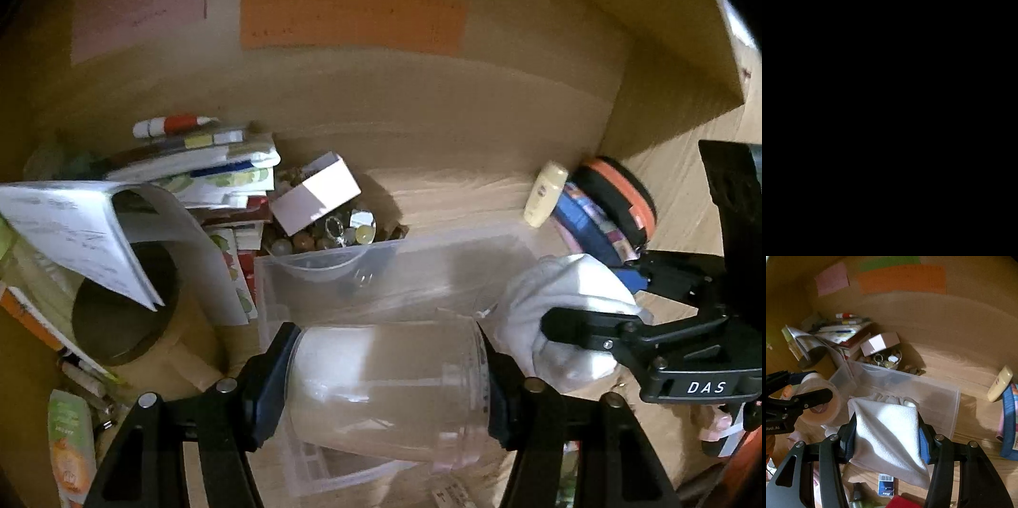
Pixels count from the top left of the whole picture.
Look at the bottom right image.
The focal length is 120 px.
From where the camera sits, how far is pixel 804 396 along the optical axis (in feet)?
0.35

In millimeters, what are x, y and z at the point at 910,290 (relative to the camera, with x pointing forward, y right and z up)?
(196, 41, 192)

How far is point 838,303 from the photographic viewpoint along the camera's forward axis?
0.28m

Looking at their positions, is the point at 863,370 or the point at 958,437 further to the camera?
the point at 863,370

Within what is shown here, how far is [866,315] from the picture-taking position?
0.29 meters

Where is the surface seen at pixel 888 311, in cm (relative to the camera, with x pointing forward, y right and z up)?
(25.6, -0.7, 17.2)

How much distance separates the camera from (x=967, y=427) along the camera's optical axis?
208mm

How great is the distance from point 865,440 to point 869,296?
305mm

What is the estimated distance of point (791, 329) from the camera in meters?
0.20

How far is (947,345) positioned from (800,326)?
429 millimetres

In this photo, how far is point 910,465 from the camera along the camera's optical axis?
7.2cm

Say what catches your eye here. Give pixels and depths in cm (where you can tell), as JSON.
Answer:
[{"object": "cream squeeze tube", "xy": [1001, 384]}, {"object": "white folded cloth", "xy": [887, 430], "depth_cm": 9.0}, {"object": "barcoded packet", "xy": [886, 484], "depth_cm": 15.0}]

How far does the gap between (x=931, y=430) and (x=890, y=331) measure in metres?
0.27

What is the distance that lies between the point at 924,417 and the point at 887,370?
0.12 m

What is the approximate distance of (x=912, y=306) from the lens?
22.4 cm

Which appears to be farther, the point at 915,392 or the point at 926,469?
the point at 915,392

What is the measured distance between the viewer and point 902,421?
93 millimetres

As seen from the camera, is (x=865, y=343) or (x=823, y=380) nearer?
(x=823, y=380)
